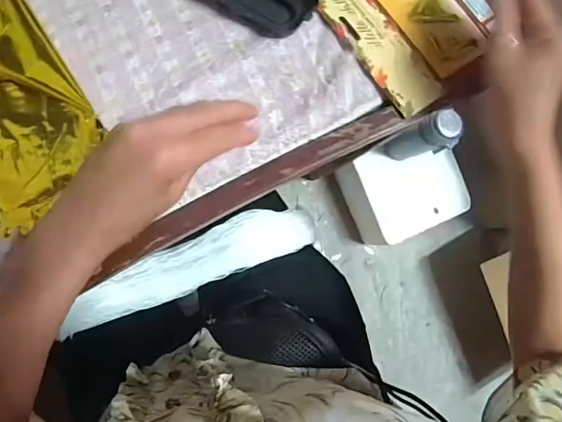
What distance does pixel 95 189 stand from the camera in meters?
0.285

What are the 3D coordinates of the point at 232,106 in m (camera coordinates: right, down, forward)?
(-0.034, -0.076, 0.332)

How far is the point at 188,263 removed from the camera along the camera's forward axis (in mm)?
554

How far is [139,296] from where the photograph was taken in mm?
538

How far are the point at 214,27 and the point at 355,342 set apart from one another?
0.389 m

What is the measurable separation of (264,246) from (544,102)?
356 millimetres

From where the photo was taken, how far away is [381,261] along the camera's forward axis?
113.1 cm

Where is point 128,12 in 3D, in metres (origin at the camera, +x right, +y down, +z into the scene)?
(-0.138, -0.188, 0.391)

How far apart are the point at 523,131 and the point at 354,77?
15.4 centimetres

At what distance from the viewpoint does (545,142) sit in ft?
1.060

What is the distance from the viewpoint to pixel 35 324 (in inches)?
10.84

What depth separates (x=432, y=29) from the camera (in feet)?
1.339

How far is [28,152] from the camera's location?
370mm

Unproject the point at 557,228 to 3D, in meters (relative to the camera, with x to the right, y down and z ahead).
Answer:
(0.222, 0.006, 0.331)

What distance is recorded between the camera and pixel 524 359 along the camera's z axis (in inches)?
13.92

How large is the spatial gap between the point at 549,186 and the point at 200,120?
27.0 cm
